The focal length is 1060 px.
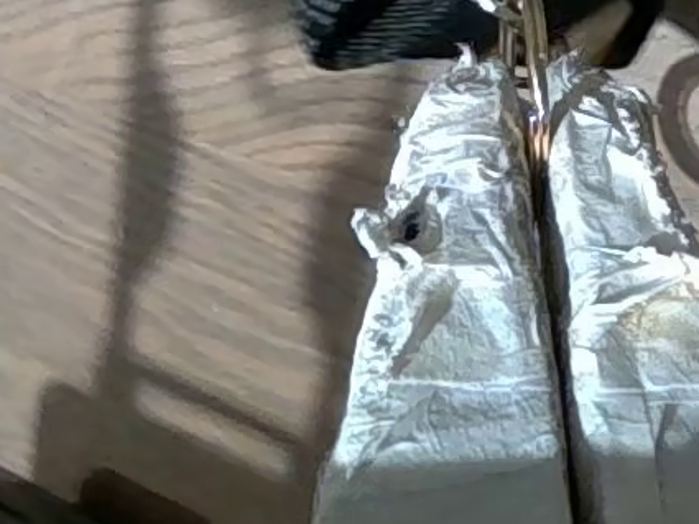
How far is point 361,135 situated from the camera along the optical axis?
1.128ft

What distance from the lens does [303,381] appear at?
396 millimetres

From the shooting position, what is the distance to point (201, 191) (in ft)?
1.28

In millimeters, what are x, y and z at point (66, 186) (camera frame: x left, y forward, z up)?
(110, 426, 30)

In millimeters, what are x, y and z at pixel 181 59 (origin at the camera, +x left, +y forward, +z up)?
(58, 372, 71)

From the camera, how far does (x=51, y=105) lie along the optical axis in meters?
0.41

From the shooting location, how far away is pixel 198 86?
373mm

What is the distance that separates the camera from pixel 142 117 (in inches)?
15.41

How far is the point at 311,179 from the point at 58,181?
121 millimetres

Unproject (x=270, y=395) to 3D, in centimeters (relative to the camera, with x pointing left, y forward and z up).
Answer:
(2.9, 40.8, -4.9)

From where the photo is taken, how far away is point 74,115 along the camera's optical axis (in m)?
0.41

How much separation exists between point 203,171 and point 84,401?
0.446 ft

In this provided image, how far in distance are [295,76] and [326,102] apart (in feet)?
0.05

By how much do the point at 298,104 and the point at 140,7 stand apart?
7.0 centimetres

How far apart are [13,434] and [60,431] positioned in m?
0.03

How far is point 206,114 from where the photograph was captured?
37.5 centimetres

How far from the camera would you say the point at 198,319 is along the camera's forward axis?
1.357 feet
